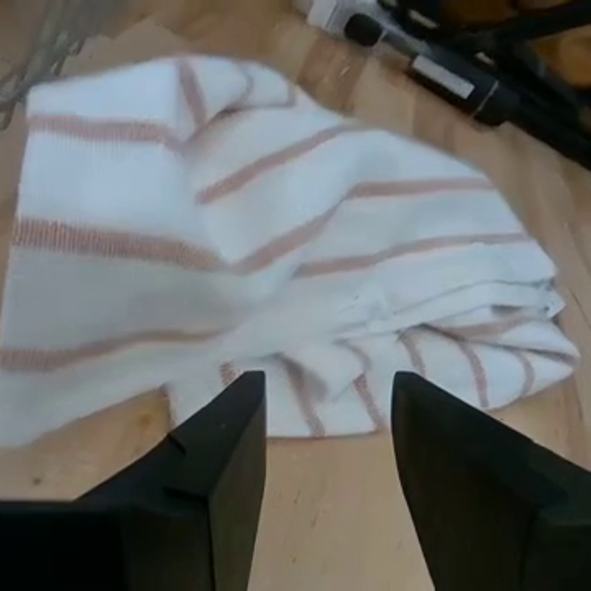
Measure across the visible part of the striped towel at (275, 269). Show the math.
Real span ≈ 14.6 cm
Opposite edges: (269, 70), (281, 436)
Span in the image = √((281 − 269)² + (436 − 70)²) = 366 px
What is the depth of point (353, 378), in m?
0.234
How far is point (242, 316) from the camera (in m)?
0.183
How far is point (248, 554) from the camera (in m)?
0.083
